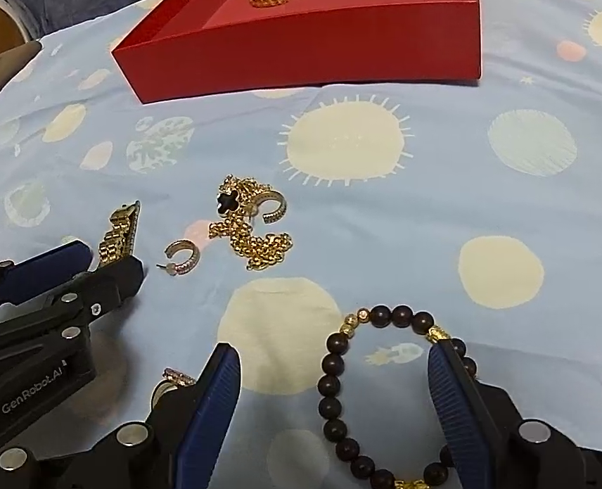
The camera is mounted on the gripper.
| measured depth of point (169, 353) | 17.3 cm |
| distance from camera to point (149, 201) | 23.0 cm |
| straight-line distance point (304, 86) to point (193, 441) | 22.1 cm |
